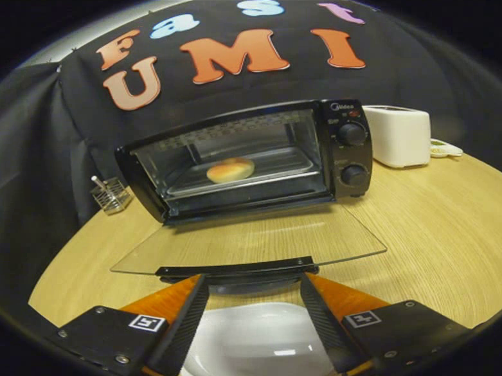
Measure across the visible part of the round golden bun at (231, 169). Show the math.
True size ≈ 7.6 cm
Edge pixels: (207, 175), (254, 165)
Apparent size = √((254 − 207)² + (175 − 165)²) = 48 px
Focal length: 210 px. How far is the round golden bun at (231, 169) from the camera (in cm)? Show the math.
Distance = focal length × true size ÷ apparent size = 210 × 7.6 ÷ 48 = 33.2 cm
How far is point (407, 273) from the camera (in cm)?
17.2
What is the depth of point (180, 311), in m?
0.094
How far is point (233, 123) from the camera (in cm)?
24.7
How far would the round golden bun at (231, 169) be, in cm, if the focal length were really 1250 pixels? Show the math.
Distance = focal length × true size ÷ apparent size = 1250 × 7.6 ÷ 48 = 197.9 cm
